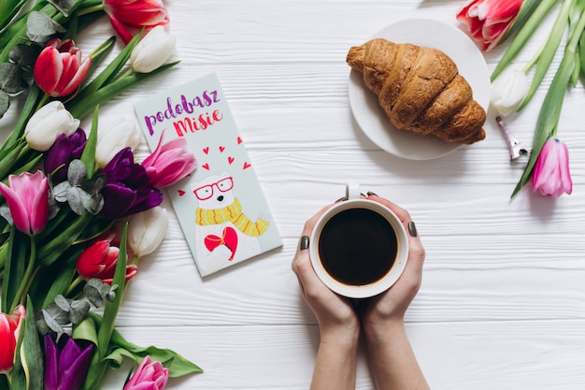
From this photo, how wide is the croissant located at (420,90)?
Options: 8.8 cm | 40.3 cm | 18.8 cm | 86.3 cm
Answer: 8.8 cm
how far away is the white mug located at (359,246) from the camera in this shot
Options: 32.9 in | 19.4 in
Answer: 32.9 in
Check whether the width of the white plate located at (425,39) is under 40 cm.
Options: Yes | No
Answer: Yes
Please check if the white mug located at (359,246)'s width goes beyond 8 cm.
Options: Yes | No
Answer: Yes
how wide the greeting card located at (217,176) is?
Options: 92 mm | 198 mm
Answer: 92 mm
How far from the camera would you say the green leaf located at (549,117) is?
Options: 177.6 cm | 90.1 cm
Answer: 90.1 cm
